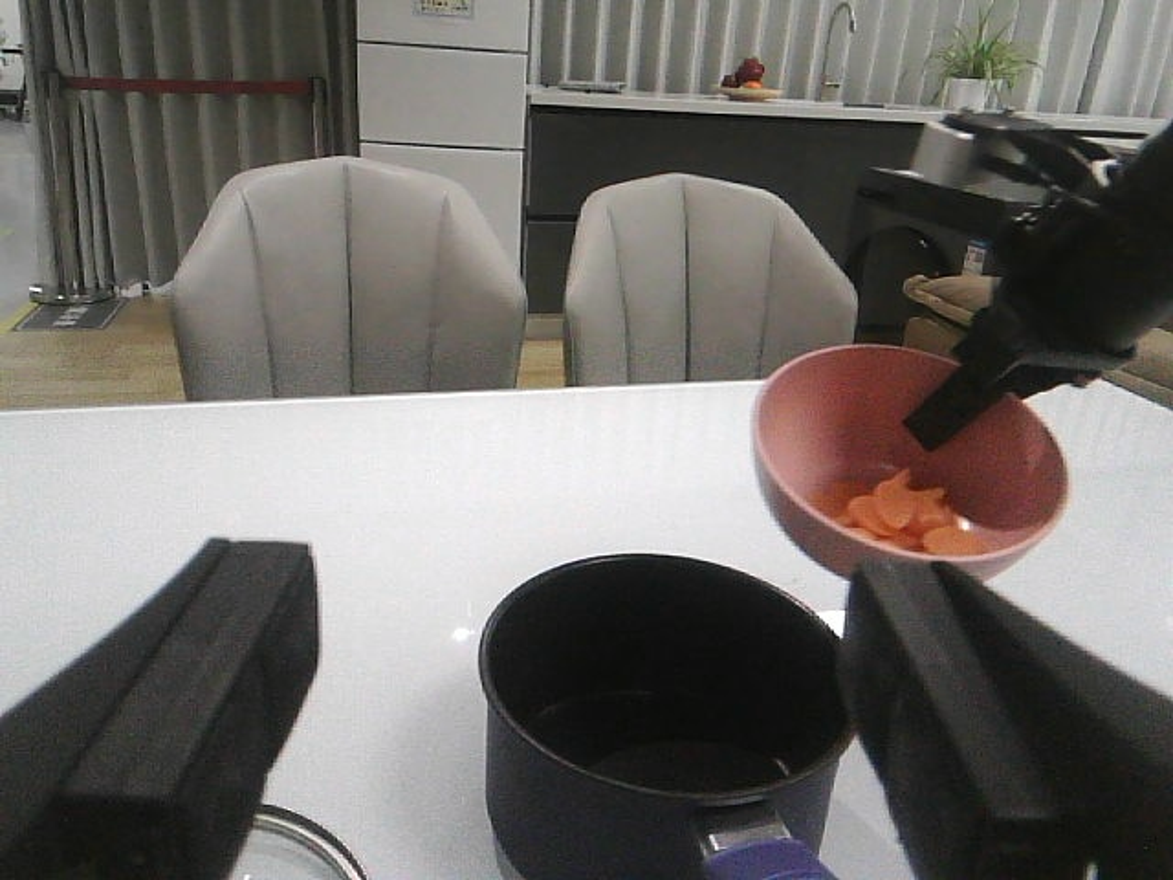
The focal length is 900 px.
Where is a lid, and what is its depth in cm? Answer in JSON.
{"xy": [286, 847], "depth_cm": 40.7}
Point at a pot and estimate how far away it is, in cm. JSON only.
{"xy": [669, 728], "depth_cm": 48.5}
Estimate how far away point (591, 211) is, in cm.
140.0
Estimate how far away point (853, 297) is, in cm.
139.3
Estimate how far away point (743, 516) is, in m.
0.72
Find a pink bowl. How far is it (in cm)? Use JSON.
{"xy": [833, 407], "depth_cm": 45.0}
